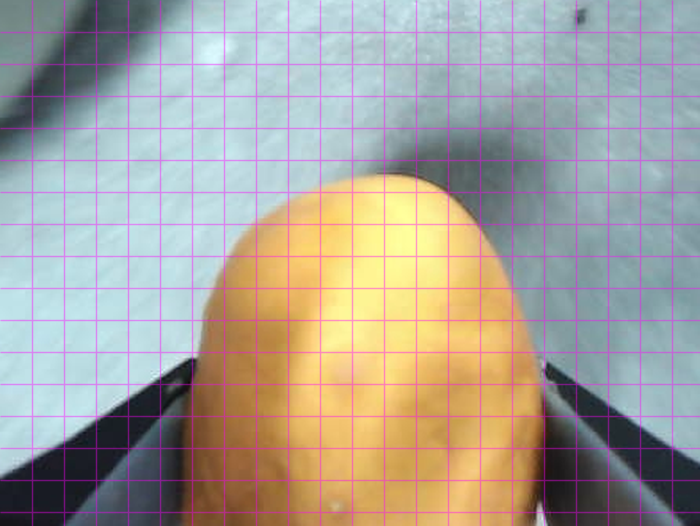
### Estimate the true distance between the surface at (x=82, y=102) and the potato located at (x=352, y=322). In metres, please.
0.122 m

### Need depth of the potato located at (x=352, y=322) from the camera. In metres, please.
0.094 m

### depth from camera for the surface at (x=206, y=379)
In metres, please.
0.106 m

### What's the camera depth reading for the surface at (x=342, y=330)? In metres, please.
0.093 m

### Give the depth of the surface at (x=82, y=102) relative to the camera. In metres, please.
0.182 m

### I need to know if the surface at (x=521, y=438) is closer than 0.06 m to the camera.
No

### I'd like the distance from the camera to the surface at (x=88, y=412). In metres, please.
0.188 m

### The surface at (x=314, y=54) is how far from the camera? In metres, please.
0.173 m

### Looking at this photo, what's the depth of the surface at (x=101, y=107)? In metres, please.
0.181 m

